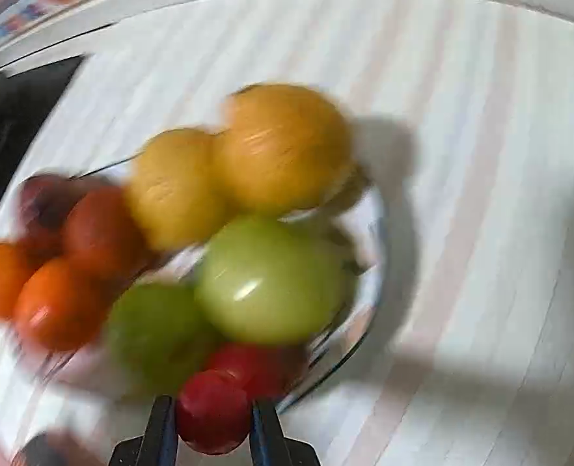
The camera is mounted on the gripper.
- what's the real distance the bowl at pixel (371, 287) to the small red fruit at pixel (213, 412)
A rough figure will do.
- 10 centimeters
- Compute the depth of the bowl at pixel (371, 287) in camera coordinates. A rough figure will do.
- Close to 18 centimeters.
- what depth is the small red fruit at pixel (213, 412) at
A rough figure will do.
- About 10 centimeters from the camera.
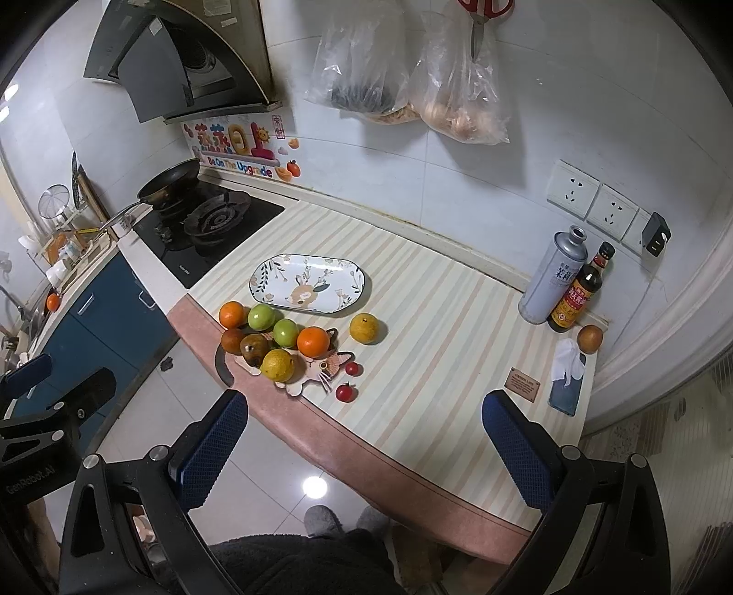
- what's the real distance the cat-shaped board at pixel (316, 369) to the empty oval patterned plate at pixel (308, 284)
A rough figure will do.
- 21 centimeters
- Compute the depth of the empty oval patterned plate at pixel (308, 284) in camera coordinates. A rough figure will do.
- Close to 65 centimeters.
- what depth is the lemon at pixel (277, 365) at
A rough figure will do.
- About 49 centimeters from the camera.
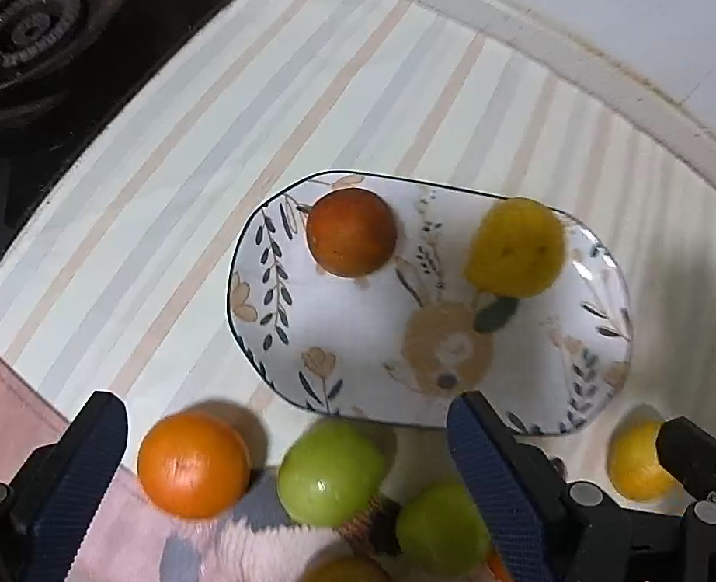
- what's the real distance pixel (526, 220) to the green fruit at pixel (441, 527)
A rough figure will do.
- 18 centimeters
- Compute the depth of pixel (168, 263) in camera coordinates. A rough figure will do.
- Close to 31 centimeters.
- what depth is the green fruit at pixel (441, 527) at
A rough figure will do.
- About 24 centimeters from the camera.
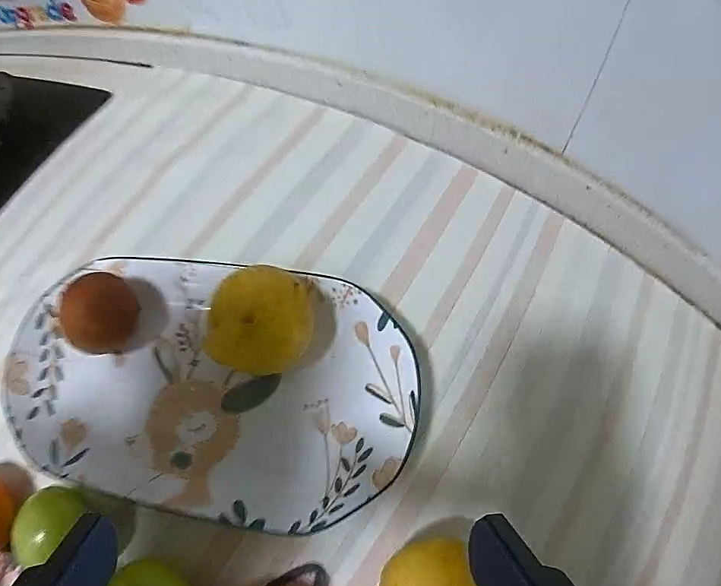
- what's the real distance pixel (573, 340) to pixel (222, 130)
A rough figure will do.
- 34 centimeters
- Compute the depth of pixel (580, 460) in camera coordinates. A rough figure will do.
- Close to 28 centimeters.
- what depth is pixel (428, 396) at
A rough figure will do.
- About 29 centimeters from the camera.
